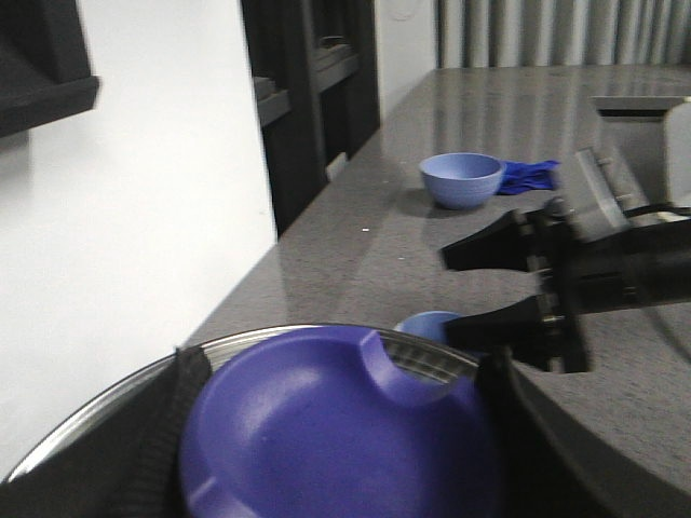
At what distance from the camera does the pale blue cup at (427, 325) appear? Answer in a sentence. Its depth is about 0.464 m.
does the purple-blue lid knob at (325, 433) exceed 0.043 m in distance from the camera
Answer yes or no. yes
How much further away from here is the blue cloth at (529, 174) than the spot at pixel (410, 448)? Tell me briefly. Roughly 0.911 m farther from the camera.
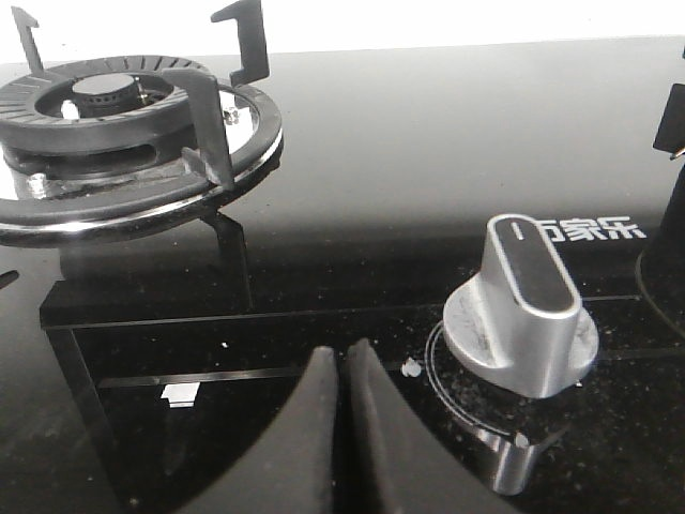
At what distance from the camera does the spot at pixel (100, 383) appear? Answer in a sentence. Its depth is about 0.170 m.
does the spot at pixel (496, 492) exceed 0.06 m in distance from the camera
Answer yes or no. yes
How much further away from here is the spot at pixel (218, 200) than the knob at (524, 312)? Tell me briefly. Roughly 0.135 m farther from the camera.
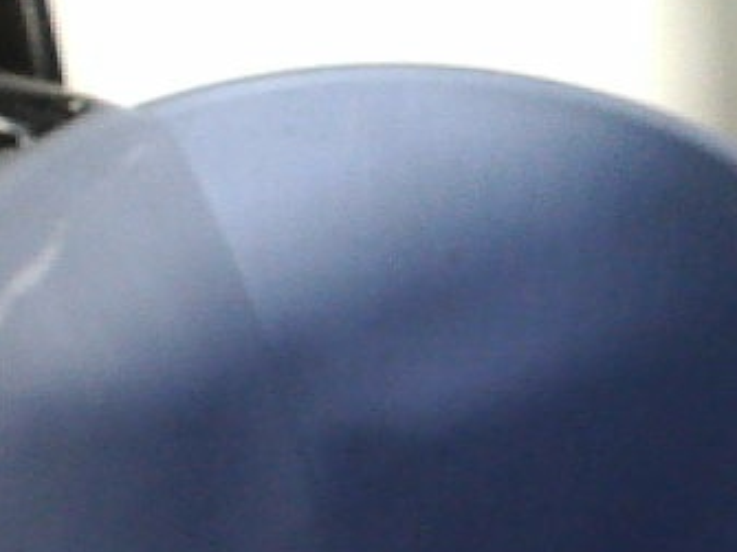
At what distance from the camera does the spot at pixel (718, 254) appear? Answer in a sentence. Its depth is about 0.100 m.
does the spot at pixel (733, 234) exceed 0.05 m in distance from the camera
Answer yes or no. yes
